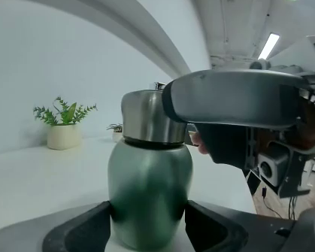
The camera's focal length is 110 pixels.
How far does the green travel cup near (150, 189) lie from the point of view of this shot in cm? 6 cm
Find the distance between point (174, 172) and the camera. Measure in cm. 6 cm
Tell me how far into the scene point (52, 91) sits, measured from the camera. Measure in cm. 33 cm
